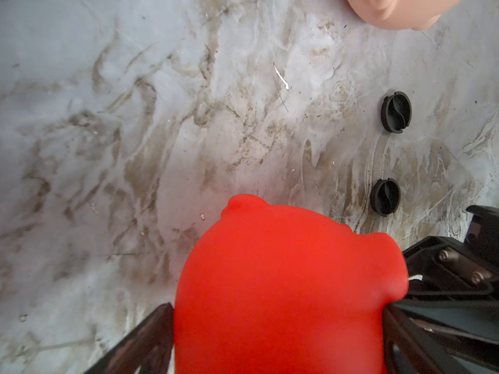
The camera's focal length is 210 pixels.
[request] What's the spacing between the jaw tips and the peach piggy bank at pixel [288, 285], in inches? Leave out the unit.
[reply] 1.1
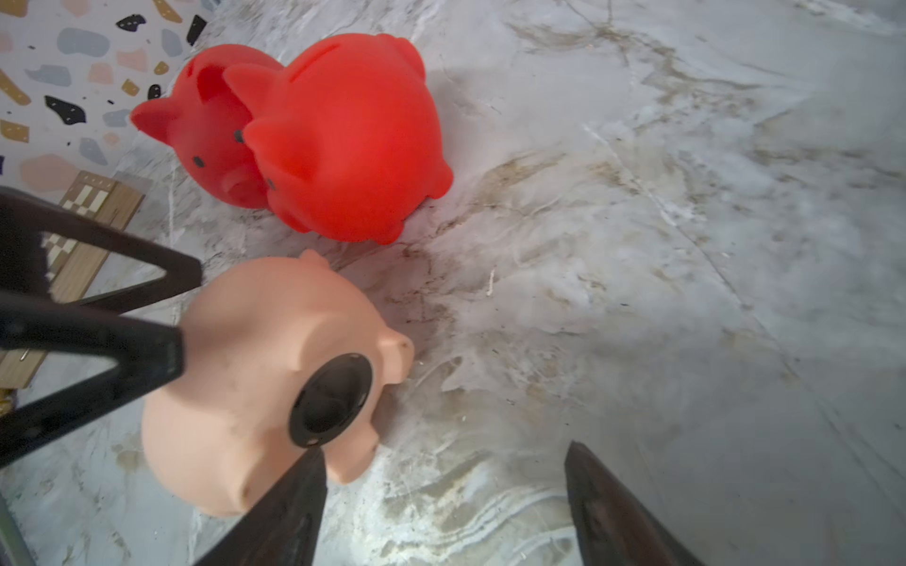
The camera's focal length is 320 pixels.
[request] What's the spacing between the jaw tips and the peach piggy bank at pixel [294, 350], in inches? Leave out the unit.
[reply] 2.7
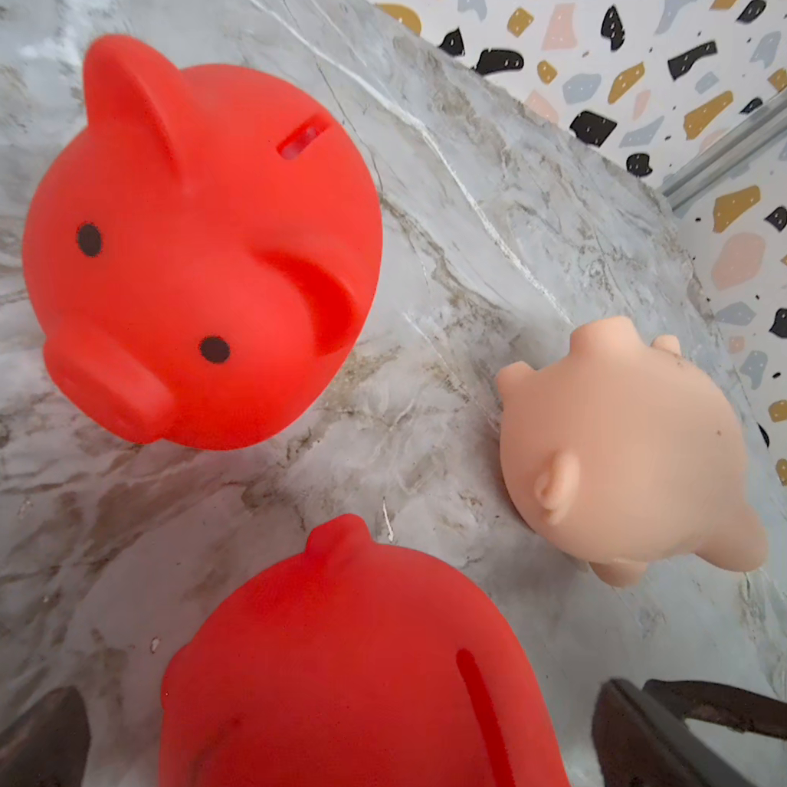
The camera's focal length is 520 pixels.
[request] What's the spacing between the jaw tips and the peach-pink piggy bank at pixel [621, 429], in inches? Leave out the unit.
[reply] 7.0
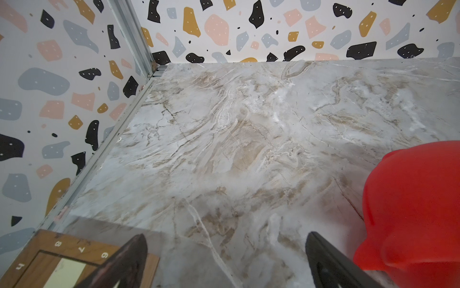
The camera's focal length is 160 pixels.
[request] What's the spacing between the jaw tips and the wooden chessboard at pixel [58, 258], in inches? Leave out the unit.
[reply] 6.4
